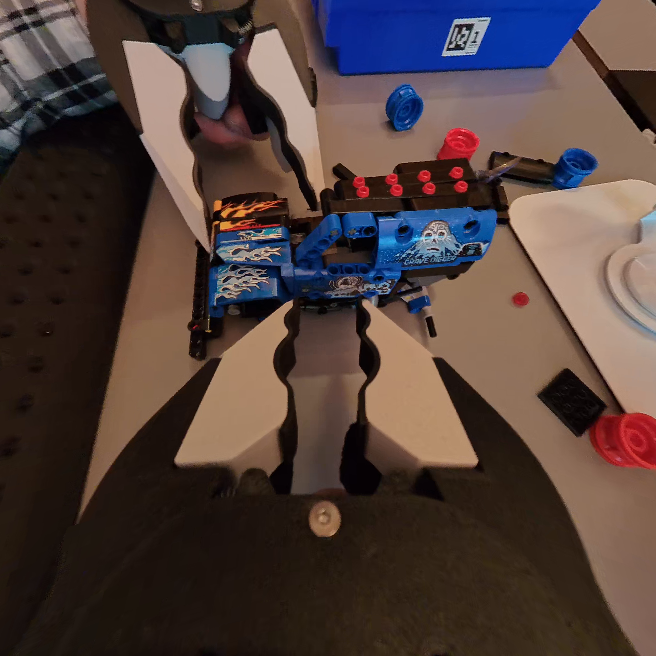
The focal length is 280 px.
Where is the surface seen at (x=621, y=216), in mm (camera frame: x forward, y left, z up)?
(246, -262, 100)

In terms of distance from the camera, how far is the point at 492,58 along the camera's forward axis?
12.59 inches

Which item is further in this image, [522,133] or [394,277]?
[522,133]

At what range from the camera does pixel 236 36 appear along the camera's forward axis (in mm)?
150

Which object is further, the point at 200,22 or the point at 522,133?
the point at 522,133

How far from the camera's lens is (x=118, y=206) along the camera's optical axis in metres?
0.209

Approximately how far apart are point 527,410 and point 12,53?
415 millimetres

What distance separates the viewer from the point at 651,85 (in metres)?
0.334

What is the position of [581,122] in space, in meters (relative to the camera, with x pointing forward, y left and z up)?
(0.301, -0.277, 0.224)

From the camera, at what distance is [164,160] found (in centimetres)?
14.8

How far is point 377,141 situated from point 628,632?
38.1 cm

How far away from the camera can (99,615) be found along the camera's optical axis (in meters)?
0.039

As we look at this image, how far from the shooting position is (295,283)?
0.476ft

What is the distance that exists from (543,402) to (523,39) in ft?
1.299

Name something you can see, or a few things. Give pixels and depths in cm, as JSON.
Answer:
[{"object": "small red stud", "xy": [520, 299], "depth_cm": 21.0}, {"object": "blue bin", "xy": [443, 39], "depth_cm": 29.4}, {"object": "truck", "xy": [426, 241], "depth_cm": 12.8}, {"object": "black plate", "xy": [571, 401], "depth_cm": 18.3}, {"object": "white tray", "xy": [568, 255], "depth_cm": 22.7}]

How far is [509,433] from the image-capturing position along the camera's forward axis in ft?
0.228

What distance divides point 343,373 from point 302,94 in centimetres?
17.1

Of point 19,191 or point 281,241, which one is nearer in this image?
point 281,241
